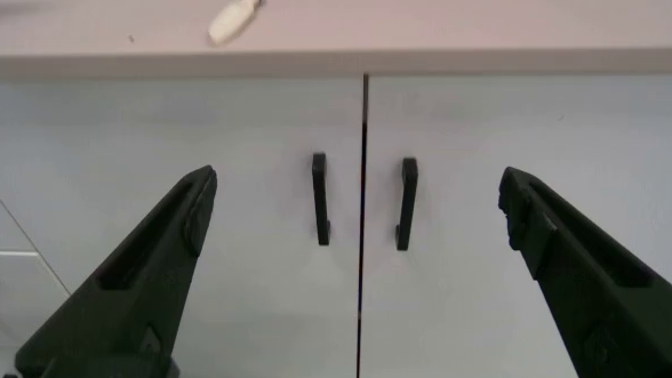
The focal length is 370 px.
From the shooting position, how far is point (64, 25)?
299 millimetres

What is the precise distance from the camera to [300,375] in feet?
2.05

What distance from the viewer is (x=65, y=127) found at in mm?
344

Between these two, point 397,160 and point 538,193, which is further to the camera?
point 397,160

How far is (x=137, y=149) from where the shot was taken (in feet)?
1.17

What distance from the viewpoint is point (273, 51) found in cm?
27.3

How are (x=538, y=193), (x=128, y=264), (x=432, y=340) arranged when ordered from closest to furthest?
(x=128, y=264)
(x=538, y=193)
(x=432, y=340)

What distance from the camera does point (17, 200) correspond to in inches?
16.23

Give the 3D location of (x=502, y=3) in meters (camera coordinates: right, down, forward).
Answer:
(0.134, -0.149, 0.297)

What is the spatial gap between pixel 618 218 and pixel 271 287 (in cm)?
38.6

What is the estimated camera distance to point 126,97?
1.055 ft

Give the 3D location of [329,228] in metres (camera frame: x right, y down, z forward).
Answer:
(-0.007, 0.040, 0.379)

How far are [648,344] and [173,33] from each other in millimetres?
318

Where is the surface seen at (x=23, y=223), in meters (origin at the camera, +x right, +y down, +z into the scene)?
(-0.370, 0.041, 0.436)

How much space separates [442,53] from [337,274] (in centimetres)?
27.8

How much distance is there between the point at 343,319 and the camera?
19.88 inches

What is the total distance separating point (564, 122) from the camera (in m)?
0.29

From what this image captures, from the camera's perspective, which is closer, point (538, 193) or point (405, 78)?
point (538, 193)

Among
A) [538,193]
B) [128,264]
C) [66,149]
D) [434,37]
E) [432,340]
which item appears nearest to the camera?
[128,264]

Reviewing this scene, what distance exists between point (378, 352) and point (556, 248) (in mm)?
513

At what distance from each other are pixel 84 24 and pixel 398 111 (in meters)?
0.27

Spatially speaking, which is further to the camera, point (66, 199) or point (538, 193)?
point (66, 199)

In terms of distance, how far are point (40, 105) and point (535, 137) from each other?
43.1 centimetres
